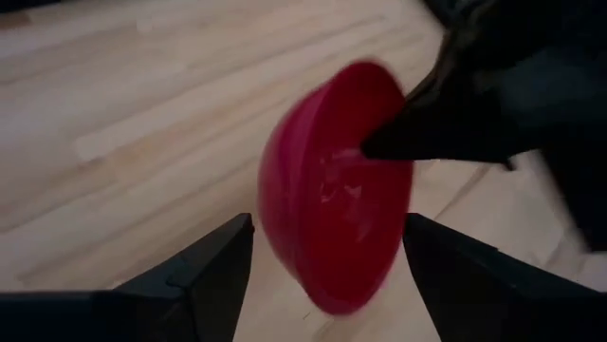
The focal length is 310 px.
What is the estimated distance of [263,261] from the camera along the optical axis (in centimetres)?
27.3

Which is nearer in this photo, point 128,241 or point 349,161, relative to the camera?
point 349,161

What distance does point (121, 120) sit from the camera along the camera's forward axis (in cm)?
27.2

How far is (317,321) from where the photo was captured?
0.272 m

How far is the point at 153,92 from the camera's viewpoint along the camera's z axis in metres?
0.290

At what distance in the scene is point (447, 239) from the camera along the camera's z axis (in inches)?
3.27

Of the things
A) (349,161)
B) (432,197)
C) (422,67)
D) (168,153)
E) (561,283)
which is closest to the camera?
(561,283)

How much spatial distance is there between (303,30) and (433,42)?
223mm

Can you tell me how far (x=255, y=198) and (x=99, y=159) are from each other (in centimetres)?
13.5

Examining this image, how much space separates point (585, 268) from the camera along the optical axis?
0.421 meters

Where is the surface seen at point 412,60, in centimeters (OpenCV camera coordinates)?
(15.3, -16.3, 44.0)

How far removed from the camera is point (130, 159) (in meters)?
0.264

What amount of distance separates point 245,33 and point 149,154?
0.584 feet

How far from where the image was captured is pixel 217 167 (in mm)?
288

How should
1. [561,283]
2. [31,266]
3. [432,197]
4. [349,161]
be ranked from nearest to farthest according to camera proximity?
1. [561,283]
2. [349,161]
3. [31,266]
4. [432,197]

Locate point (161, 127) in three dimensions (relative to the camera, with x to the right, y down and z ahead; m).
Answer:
(-0.132, -0.042, 0.282)

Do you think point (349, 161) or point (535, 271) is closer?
point (535, 271)

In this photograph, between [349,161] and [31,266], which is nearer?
[349,161]

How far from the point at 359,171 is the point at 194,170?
161mm

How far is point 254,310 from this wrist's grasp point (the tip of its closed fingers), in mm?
184

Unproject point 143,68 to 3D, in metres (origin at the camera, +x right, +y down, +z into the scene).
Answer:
(-0.157, -0.101, 0.295)

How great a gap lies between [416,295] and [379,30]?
1.153 feet

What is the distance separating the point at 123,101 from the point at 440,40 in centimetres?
45.2

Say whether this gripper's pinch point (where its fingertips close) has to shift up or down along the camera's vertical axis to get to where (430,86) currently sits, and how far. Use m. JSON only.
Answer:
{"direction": "up", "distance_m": 0.066}

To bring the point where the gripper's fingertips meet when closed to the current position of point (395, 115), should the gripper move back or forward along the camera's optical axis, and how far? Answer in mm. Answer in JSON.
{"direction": "forward", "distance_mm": 69}

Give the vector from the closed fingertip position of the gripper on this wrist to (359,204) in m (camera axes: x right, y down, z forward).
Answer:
(0.024, 0.000, 0.082)

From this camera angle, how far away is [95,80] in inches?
10.84
